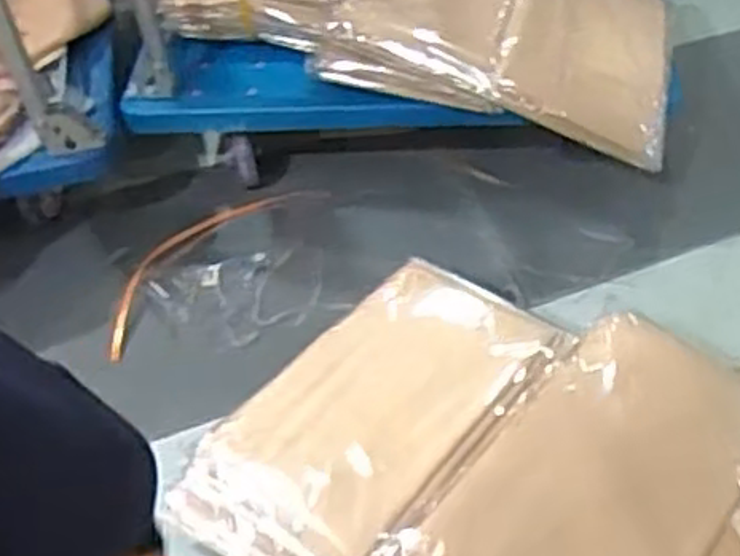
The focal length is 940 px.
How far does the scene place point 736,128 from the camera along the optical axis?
1.563m

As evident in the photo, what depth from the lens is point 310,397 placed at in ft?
3.784

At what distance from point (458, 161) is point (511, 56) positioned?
0.291 m

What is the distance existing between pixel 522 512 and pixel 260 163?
782mm

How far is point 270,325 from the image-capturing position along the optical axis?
4.632 ft

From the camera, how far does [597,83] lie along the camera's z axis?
53.47 inches

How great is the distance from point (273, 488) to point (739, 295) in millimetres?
747

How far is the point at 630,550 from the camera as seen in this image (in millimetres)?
949

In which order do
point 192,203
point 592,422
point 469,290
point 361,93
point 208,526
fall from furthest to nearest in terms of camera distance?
point 192,203, point 361,93, point 469,290, point 208,526, point 592,422

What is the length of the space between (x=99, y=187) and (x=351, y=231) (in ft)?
1.257

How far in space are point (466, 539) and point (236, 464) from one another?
0.937ft

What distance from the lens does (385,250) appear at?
4.975ft

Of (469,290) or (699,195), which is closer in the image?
(469,290)

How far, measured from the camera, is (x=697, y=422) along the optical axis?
1.005 m

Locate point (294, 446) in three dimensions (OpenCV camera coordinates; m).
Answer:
(-0.076, 0.184, 1.136)

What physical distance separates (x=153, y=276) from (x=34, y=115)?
0.923ft

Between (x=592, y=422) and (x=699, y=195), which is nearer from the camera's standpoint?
(x=592, y=422)

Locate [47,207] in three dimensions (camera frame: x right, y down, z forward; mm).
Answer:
(-458, -111, 1521)

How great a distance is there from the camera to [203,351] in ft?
4.624

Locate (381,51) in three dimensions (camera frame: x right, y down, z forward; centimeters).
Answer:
(1.6, -33.3, 139.0)

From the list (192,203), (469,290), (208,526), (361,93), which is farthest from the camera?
(192,203)

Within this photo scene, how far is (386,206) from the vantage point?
1.560m

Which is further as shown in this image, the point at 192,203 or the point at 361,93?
the point at 192,203
